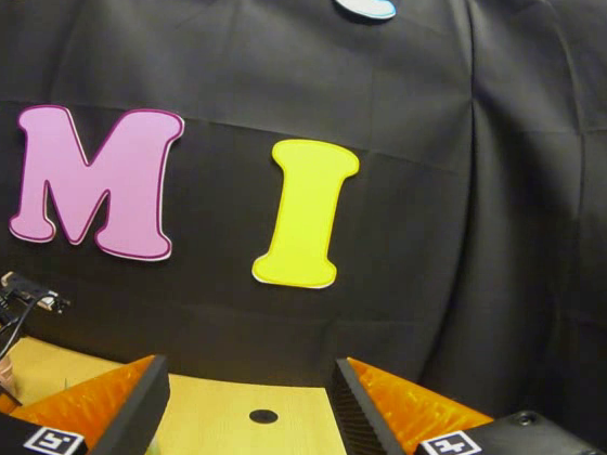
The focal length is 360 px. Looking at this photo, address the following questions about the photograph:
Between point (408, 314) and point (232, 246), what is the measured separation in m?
0.413

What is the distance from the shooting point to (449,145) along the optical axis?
2.261 ft

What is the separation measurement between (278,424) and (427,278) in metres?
0.457

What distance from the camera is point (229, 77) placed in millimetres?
574

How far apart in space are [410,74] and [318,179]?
0.343 metres

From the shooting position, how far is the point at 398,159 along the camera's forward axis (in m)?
0.664

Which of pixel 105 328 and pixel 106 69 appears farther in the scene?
pixel 105 328

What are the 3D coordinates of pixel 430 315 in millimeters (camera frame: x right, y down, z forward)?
(294, 228, 727)

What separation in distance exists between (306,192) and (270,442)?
0.535m

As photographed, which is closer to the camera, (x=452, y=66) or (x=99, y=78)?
(x=99, y=78)

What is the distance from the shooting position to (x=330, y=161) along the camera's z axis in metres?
0.631

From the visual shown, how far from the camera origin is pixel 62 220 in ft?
1.781

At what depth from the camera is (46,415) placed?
0.071m

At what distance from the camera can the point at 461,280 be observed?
72.0cm

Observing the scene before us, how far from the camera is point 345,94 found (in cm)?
62.6

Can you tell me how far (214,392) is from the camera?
649 mm

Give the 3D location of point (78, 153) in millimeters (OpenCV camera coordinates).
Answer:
(-413, -153, 527)

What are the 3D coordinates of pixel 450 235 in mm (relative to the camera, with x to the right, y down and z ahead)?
(324, 24, 711)

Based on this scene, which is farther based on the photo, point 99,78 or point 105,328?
point 105,328

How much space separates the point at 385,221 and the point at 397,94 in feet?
0.975

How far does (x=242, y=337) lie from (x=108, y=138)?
51.3 cm
